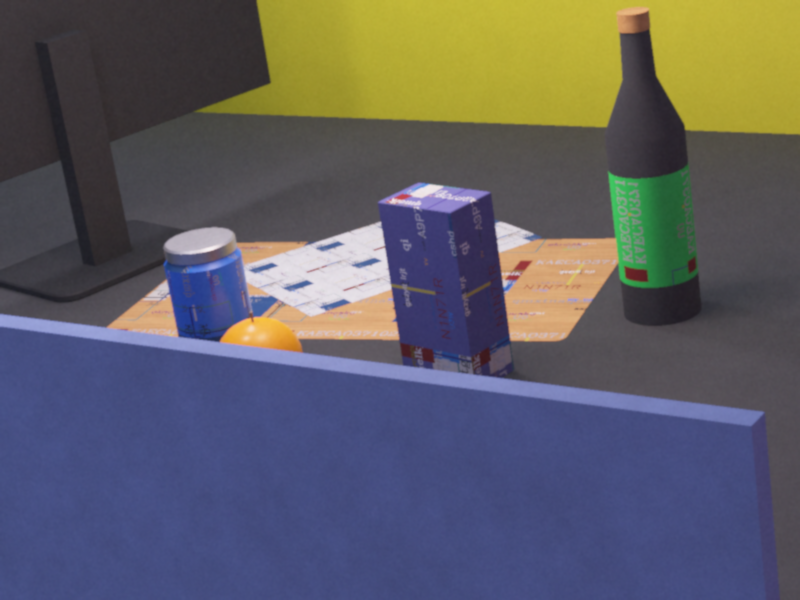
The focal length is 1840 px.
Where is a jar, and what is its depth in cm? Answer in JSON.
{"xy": [206, 283], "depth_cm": 176.1}
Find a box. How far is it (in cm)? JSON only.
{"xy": [447, 280], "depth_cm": 165.8}
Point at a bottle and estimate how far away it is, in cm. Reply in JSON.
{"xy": [650, 188], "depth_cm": 172.5}
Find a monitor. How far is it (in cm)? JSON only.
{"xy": [102, 97], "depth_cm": 216.5}
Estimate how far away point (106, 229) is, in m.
2.166
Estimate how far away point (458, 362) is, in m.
1.687
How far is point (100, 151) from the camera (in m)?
2.143
